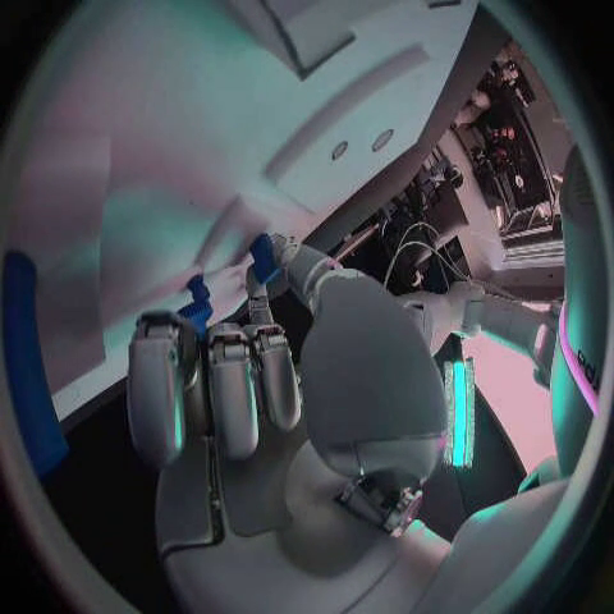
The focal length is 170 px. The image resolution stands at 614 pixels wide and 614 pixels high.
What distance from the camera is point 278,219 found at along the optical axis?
11.5 centimetres

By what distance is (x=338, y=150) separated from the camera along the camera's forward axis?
0.08 metres

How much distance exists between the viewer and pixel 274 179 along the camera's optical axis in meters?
0.08

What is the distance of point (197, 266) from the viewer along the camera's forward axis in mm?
93

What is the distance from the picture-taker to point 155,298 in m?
0.08

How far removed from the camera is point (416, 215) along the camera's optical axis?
55.5 centimetres

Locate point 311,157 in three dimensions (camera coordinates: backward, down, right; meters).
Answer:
(-0.078, -0.063, 0.005)

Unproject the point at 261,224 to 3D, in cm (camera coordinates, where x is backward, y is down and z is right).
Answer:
(-10.6, -4.3, -2.6)

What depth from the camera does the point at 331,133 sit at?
6.9cm

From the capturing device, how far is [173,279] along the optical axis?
0.270 feet

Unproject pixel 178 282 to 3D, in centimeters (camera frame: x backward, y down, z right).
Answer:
(-8.8, -1.2, -7.4)

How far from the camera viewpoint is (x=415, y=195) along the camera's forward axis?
0.51m
